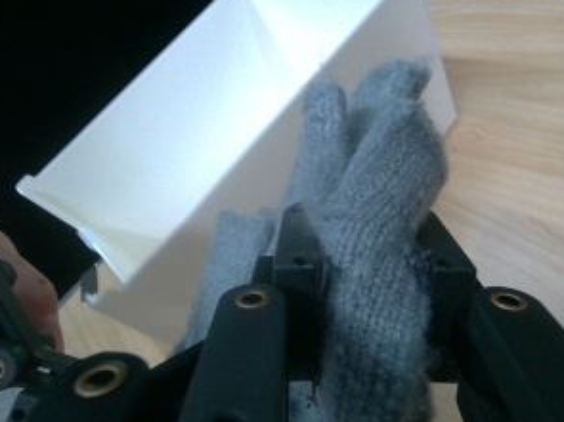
**Looking from the camera, how much further away is the white rectangular box at [226, 132] than the spot at [530, 272]? Reply in plain English.**
Depth difference is 20.4 cm.

**Looking from the camera, how much further away is the spot at [146, 44] than the spot at [325, 197]? Reply in plain English.**
Depth difference is 79.6 cm.

**Looking from the camera, how much further away is the spot at [501, 136] than the spot at [387, 256]? Reply in plain English.**
Depth difference is 24.1 cm.

**Looking from the camera, how much further away is the spot at [503, 258] than the spot at [348, 249]? Reply in plain English.**
Depth difference is 18.4 cm.

